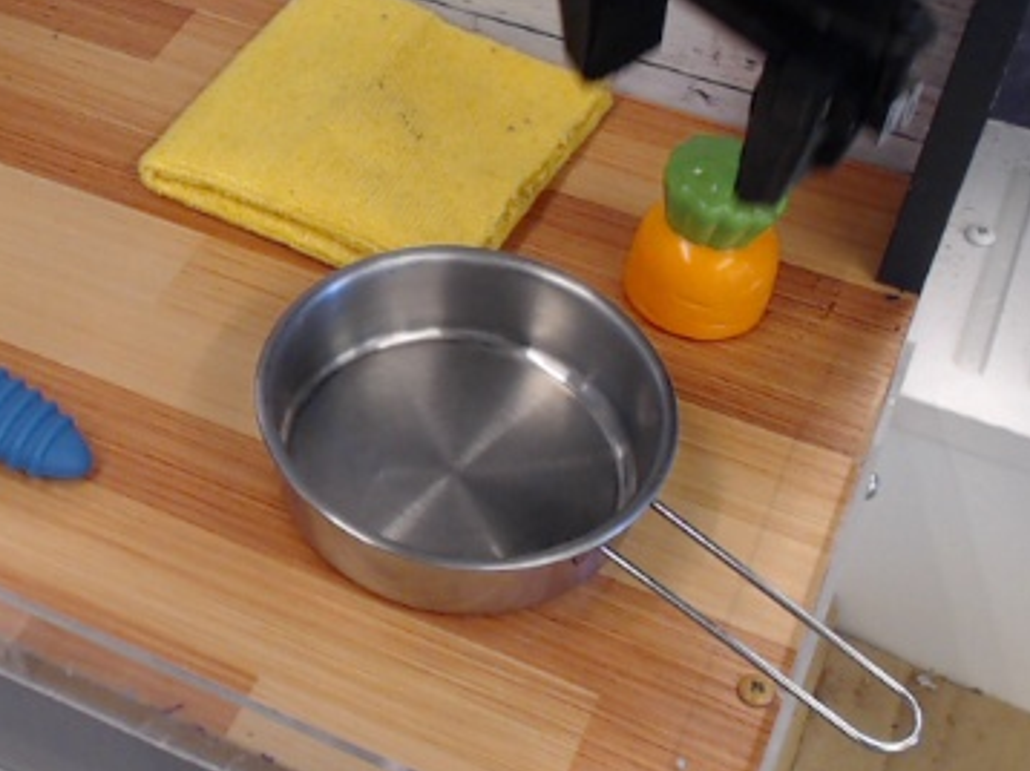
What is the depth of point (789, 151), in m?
0.38
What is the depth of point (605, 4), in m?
0.42
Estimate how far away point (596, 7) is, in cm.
41.8
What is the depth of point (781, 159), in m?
0.39
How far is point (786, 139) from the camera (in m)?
0.38
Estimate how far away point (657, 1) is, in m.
0.43
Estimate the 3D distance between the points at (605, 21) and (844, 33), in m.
0.07
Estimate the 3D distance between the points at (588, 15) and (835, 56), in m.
0.07
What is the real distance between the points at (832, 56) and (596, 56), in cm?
7.5
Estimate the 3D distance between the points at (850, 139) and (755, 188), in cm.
2.4
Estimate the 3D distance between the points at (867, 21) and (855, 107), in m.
0.02
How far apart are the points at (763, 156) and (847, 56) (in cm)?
3.5
